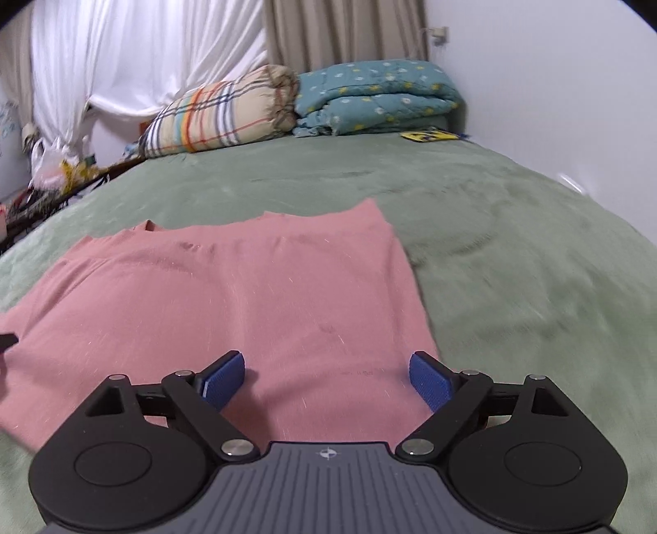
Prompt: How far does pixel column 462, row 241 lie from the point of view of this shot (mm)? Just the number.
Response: 262

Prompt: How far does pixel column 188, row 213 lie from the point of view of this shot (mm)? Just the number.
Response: 408

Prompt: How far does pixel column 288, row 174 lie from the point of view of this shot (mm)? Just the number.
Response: 535

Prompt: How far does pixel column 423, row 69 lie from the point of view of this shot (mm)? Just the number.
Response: 1024

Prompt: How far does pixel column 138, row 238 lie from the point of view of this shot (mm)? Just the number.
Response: 291

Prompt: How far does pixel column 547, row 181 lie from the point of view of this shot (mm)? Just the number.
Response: 466

